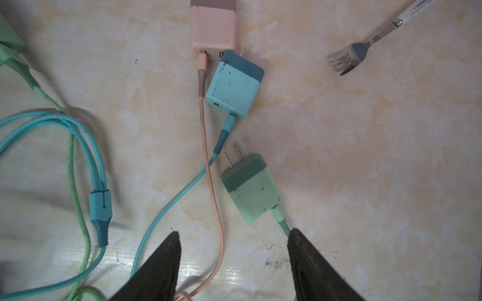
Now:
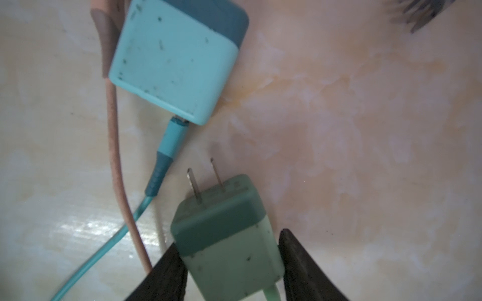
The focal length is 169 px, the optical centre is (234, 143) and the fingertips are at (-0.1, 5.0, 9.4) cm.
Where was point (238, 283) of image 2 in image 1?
[259, 203]
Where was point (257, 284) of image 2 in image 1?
[269, 202]
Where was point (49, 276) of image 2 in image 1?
[154, 205]
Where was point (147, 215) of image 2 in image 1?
[213, 166]
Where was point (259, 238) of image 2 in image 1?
[266, 177]
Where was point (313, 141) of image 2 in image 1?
[298, 130]
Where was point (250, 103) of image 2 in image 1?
[263, 110]
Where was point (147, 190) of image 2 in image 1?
[215, 150]
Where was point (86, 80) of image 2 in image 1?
[183, 99]
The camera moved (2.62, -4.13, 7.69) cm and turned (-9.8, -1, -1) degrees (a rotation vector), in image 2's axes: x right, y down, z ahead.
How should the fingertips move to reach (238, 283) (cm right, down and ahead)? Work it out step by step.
Match in image 1: (259, 203)
Lens distortion: small
Without the rotation = (259, 203) rotated by (9.8, 1, 1) degrees = (260, 173)
Shift in y = 173 - 283 = -110 px
Pixels from centre = 173 - 143 = 30 px
Depth = (focal length · move down - pixels from centre · move ahead) / shift = (169 · (-4.13) - 30 · 7.69) / (-110) = (-697.97 - 230.7) / (-110) = -928.67 / (-110) = 8.4 cm
Right of the camera ≈ 0.3 cm
Down from the camera ≈ 6.6 cm
From the fingertips = (right, down, depth) - fingertips = (0.3, 6.6, 8.4) - (-0.1, 5.0, 9.4) = (0.4, 1.6, -1.0) cm
Between the fingers? yes
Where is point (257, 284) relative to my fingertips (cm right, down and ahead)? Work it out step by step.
Match in image 1: (269, 202)
Lens distortion: small
Without the rotation = (269, 202) rotated by (9.8, 1, 1) degrees = (270, 172)
Shift in y = 172 - 284 = -112 px
Pixels from centre = 172 - 143 = 29 px
Depth = (focal length · move down - pixels from centre · move ahead) / shift = (169 · (-4.13) - 29 · 7.69) / (-112) = (-697.97 - 223.01) / (-112) = -920.98 / (-112) = 8.2 cm
Right of the camera ≈ 1.2 cm
Down from the camera ≈ 6.5 cm
From the fingertips = (right, down, depth) - fingertips = (1.2, 6.5, 8.2) - (-0.1, 5.0, 9.4) = (1.3, 1.5, -1.2) cm
Between the fingers? yes
